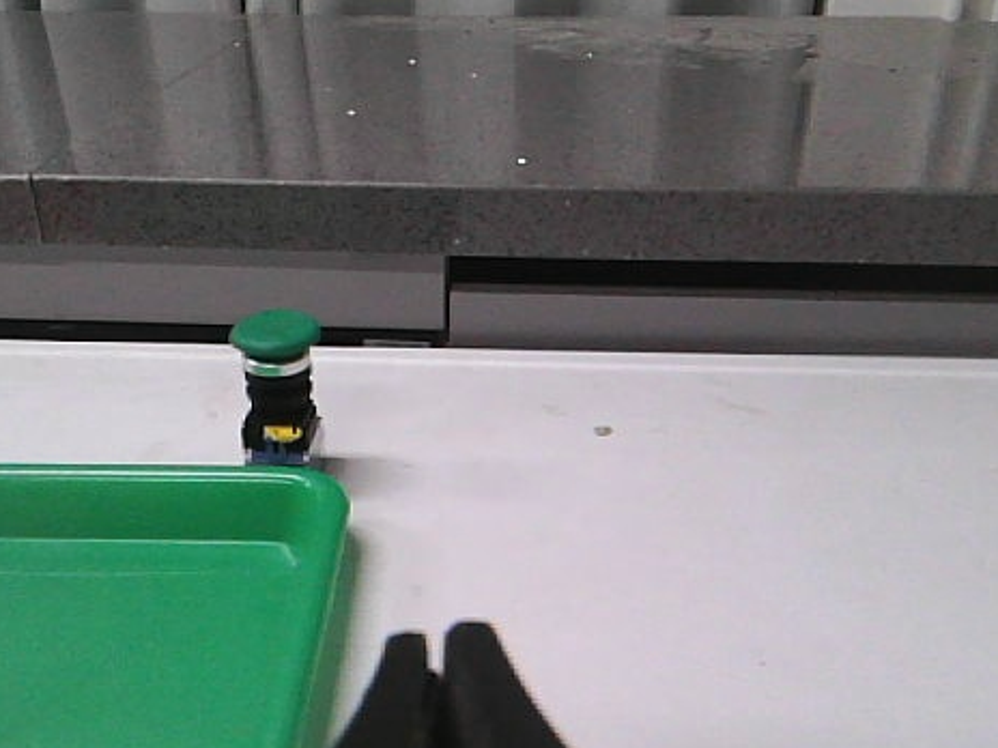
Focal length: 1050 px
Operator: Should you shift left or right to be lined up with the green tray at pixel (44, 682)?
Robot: Left
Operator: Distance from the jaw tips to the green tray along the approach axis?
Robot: 21.8 centimetres
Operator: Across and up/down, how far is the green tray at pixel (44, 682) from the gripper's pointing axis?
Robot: Left: 13.8 centimetres and down: 14.4 centimetres
